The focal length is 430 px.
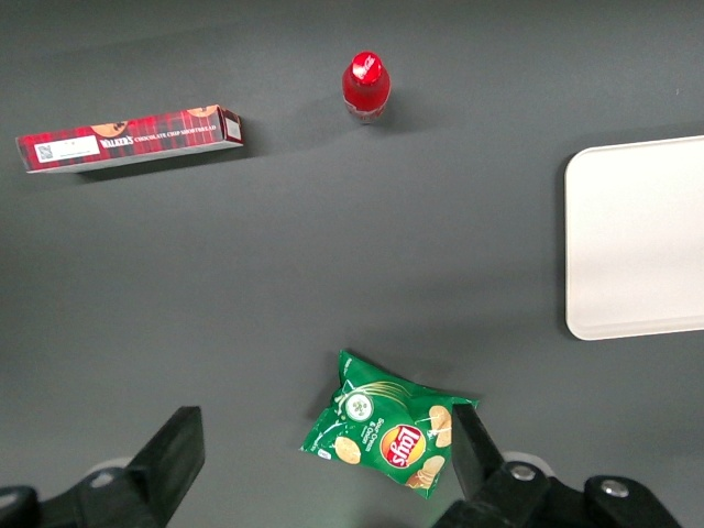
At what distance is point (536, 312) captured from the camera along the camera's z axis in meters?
0.586

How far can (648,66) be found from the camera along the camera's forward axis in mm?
514

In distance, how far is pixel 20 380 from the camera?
2.016 ft

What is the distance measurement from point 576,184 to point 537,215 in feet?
0.200

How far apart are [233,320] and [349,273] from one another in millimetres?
174

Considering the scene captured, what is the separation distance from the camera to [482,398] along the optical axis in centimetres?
61.8

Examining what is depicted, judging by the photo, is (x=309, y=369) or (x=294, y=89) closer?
(x=294, y=89)

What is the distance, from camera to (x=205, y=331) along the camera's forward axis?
59.6 centimetres

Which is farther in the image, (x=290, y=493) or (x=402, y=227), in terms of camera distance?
(x=290, y=493)

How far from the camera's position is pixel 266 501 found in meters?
0.660

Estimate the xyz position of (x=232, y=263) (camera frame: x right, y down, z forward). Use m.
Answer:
(-0.165, -0.009, 0.574)

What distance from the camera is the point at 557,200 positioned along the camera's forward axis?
0.549 metres

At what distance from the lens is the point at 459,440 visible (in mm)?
132

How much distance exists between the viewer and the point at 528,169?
0.541 m

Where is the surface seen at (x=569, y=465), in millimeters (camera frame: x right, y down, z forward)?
(322, 295, 638)

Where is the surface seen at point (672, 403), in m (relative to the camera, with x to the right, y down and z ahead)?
(0.458, 0.193, 0.612)

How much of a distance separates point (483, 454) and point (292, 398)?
54.2 centimetres

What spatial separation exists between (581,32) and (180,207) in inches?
21.28

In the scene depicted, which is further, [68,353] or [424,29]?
[68,353]

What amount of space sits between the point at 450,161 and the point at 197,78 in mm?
330

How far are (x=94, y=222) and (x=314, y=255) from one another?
11.56 inches
